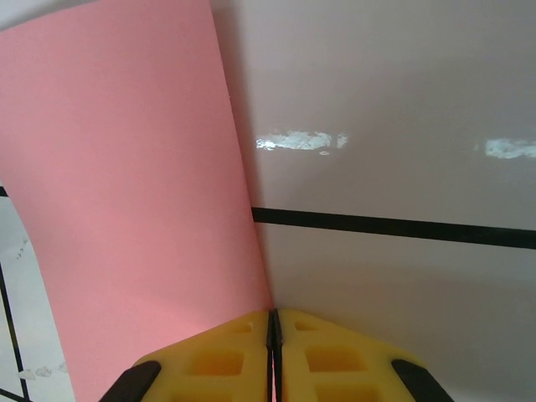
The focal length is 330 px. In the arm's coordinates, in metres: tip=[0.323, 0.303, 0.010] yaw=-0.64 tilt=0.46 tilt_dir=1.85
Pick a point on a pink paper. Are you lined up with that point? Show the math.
Pink paper: at (121, 172)
Spot straight below the gripper: (275, 325)
Gap right in the image ~ -0.048 m
Gap up in the image ~ 0.043 m
Image right, in the arm's axes = (cos(yaw), sin(yaw)) = (cos(-0.64), sin(-0.64)) = (0.802, -0.597)
Image up, in the arm's axes = (-sin(yaw), cos(yaw)) = (0.597, 0.802)
Move = gap right * image right + gap up * image up = -0.048 * (0.802, -0.597) + 0.043 * (0.597, 0.802) = (-0.013, 0.063) m
Goal = tip + move = (0.323, 0.303) + (-0.013, 0.063) = (0.310, 0.366) m
Length of the move = sqrt((-0.013)**2 + 0.063**2) = 0.064 m
Lined up (within 0.02 m)? 0.064 >= 0.02, so no
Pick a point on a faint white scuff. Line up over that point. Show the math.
Faint white scuff: at (289, 140)
Spot straight below the gripper: (275, 325)
Gap right in the image ~ 0.005 m
Gap up in the image ~ 0.051 m
Image right, in the arm's axes = (cos(yaw), sin(yaw)) = (cos(-0.64), sin(-0.64)) = (0.802, -0.597)
Image up, in the arm's axes = (-sin(yaw), cos(yaw)) = (0.597, 0.802)
Move = gap right * image right + gap up * image up = 0.005 * (0.802, -0.597) + 0.051 * (0.597, 0.802) = (0.034, 0.038) m
Goal = tip + move = (0.323, 0.303) + (0.034, 0.038) = (0.357, 0.341) m
Length of the move = sqrt(0.034**2 + 0.038**2) = 0.051 m
Lined up before moving (within 0.02 m)? 0.051 >= 0.02, so no
